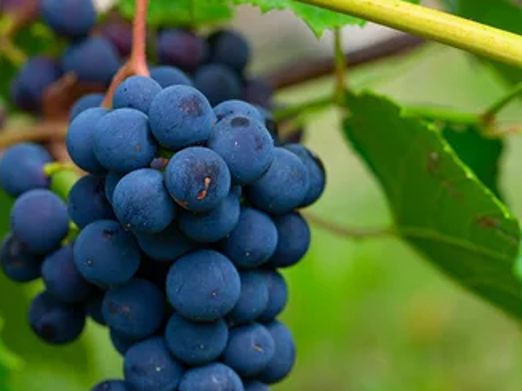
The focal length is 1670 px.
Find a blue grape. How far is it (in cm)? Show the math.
Pixel: (202, 286)
Edge pixels: (167, 284), (239, 287)
Span in the image = √((239 - 167)² + (287 - 284)²) = 72 px
Actual span ≈ 1.5 cm
Depth = focal length · actual span / span in the image = 1670 · 1.5 / 72 = 34.8 cm
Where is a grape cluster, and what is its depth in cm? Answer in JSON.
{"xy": [168, 258], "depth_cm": 35.2}
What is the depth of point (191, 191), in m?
0.33
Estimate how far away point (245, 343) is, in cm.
36.1
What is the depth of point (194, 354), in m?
0.36
